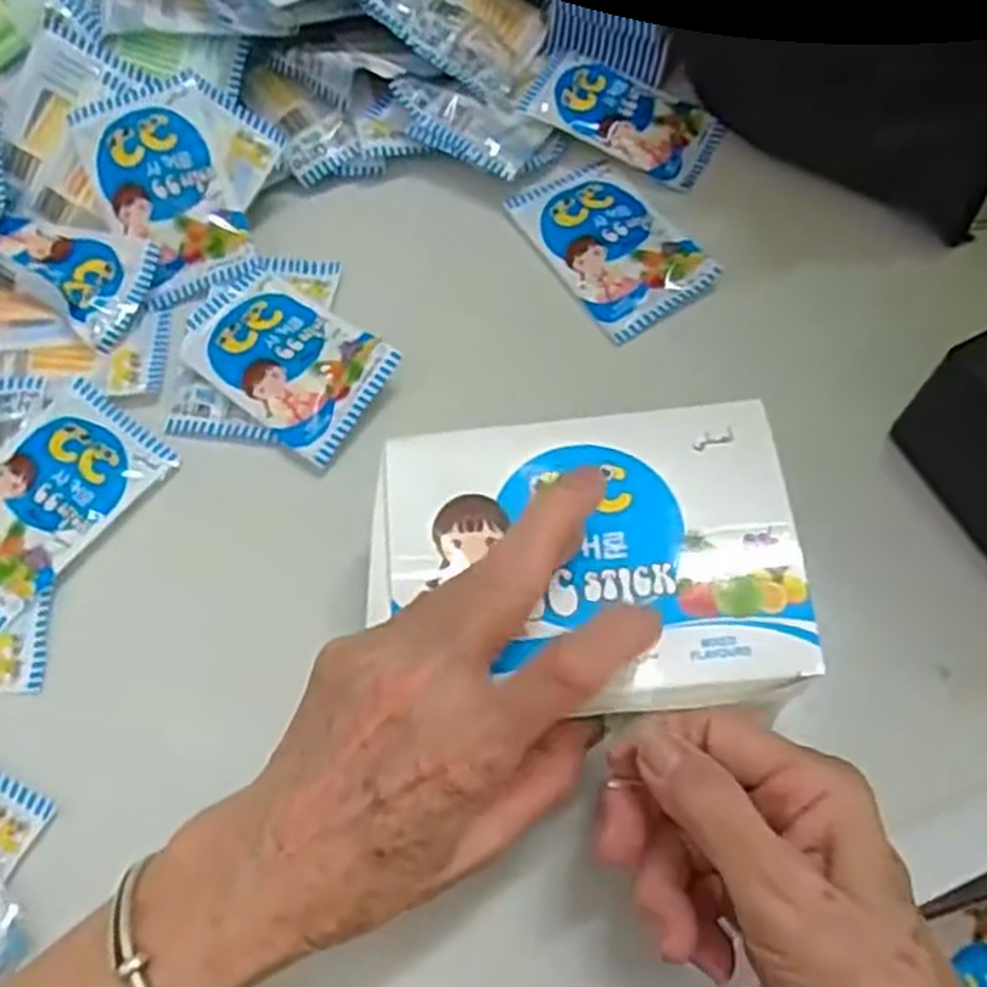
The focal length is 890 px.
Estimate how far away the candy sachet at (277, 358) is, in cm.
42.3
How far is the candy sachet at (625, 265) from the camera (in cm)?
45.0
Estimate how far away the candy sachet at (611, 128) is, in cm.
47.6
